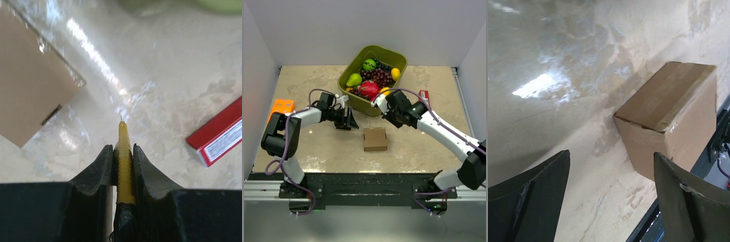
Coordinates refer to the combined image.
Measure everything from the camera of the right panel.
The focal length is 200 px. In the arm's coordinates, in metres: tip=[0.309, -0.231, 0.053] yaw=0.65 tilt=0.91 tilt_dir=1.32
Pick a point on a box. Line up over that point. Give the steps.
Box: at (669, 116)
Going straight down, the gripper lands at: (578, 138)
Gap right in the picture ≈ 0.063 m
Gap up in the picture ≈ 0.019 m
Picture right, in the arm's axes = (cos(yaw), sin(yaw)) = (cos(0.65), sin(0.65)) = (0.796, 0.605)
Picture up, in the arm's axes = (-sin(yaw), cos(yaw)) = (-0.605, 0.796)
Move = gap right × picture right + gap up × picture up = 0.063 × (0.796, 0.605) + 0.019 × (-0.605, 0.796) = (0.039, 0.053) m
Goal = tip + move = (0.309, -0.231) + (0.039, 0.053) = (0.348, -0.178) m
Length of the move = √(0.039² + 0.053²) = 0.066 m
Lined up to begin with (within 0.02 m)? 0.066 ≥ 0.02, so no
